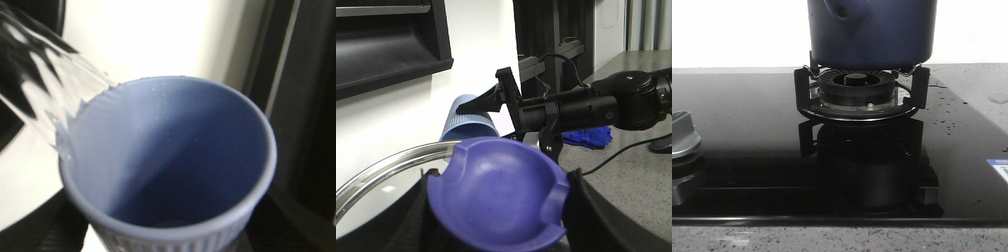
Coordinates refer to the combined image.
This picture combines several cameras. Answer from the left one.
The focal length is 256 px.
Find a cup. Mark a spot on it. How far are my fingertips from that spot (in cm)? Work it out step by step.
Where the fingertips would meet: pixel (171, 190), depth ≈ 11.7 cm
Cup: pixel (168, 162), depth ≈ 15.7 cm
Ahead = object depth - fingertip depth = 15.7 - 11.7 = 4.0 cm
Right of the fingertips ≈ -0.1 cm
Down from the fingertips ≈ -0.6 cm
Straight-line distance = √(ahead² + right² + down²) = √(4.0² + (-0.1)² + (-0.6)²) = 4.0 cm
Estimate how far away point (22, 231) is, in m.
0.07
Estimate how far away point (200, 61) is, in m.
0.37
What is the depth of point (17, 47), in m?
0.18
